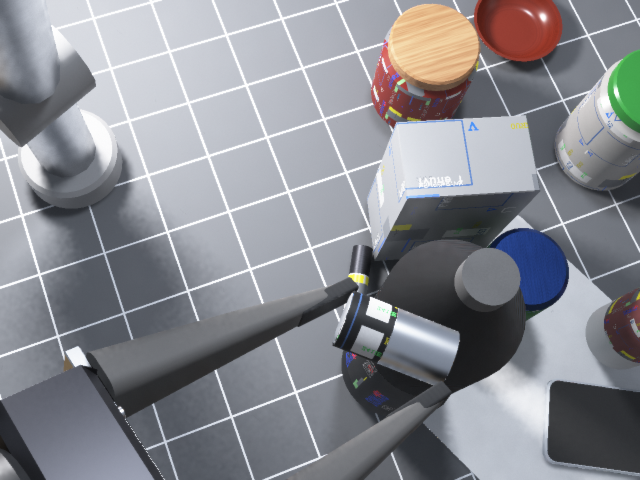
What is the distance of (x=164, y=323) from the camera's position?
2.266ft

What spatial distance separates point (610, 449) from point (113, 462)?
21.49 inches

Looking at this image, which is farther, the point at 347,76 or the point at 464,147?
the point at 347,76

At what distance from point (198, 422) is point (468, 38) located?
40.4 cm

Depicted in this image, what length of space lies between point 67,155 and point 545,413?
462 mm

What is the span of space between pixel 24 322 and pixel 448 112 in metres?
0.422

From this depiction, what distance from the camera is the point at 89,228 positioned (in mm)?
711

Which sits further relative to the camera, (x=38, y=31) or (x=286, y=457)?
(x=286, y=457)

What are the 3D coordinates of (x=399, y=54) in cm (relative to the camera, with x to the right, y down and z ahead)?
(6.8, -15.9, 67.4)

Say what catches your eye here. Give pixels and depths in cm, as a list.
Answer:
- bowl (518,27): 80.4 cm
- battery (396,339): 33.4 cm

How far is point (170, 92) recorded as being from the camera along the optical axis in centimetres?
75.7

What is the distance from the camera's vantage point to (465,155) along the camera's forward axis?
0.577 m

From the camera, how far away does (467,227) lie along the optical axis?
64.5 centimetres

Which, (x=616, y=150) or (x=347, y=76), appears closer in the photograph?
(x=616, y=150)

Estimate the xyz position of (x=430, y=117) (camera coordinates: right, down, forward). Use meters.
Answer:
(0.102, -0.113, 0.724)

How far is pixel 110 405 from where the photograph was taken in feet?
0.851

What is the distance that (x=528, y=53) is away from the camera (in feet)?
2.600

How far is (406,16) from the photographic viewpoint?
2.250 feet
